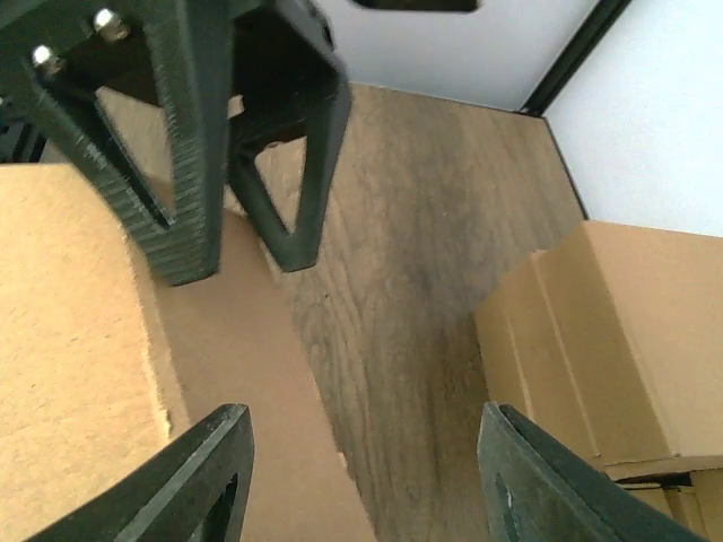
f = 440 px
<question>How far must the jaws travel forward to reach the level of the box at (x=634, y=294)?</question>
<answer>Approx. 22.7 cm.</answer>
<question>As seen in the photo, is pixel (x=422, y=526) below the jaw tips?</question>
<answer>Yep.</answer>
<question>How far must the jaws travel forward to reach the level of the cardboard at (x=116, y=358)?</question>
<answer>Approx. 1.1 cm.</answer>
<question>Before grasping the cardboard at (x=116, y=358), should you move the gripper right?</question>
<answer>Nope.</answer>
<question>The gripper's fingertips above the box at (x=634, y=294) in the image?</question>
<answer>Nope.</answer>
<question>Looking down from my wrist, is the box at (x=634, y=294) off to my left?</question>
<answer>Nope.</answer>
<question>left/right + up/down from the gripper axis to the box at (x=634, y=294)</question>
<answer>Right: 20.6 cm, down: 8.6 cm.</answer>
